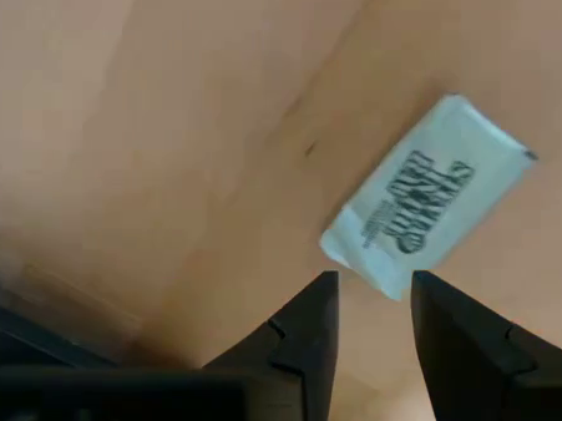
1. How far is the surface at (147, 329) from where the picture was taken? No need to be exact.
7 inches from the camera.
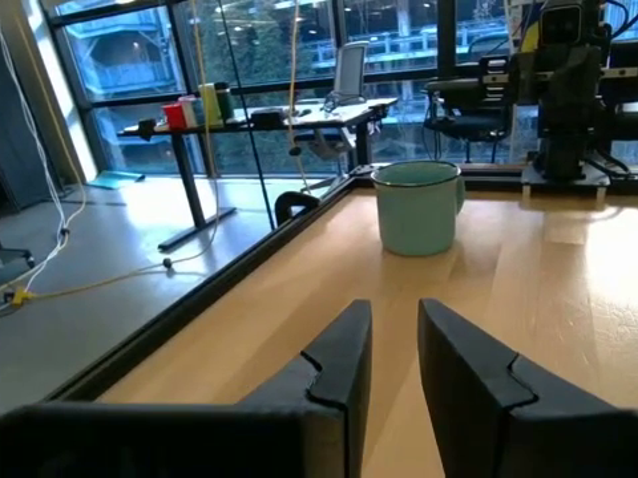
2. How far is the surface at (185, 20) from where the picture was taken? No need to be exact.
148 inches from the camera.
